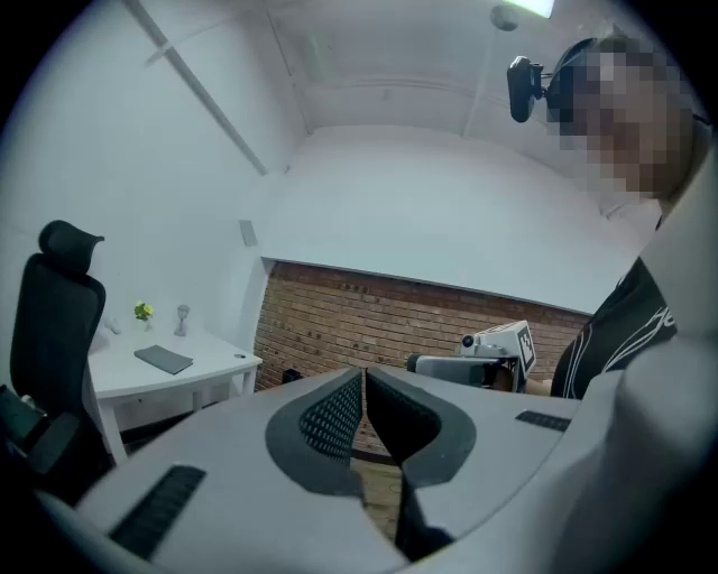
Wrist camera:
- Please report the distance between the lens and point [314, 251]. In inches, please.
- approximately 46.8 inches
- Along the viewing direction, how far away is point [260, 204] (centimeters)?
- approximately 115.2 centimeters
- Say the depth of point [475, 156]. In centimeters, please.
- approximately 118.8 centimeters
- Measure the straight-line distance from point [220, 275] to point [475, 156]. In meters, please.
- approximately 2.414 meters
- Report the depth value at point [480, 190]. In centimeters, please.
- approximately 111.5 centimeters
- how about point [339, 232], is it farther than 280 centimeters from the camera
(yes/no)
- no
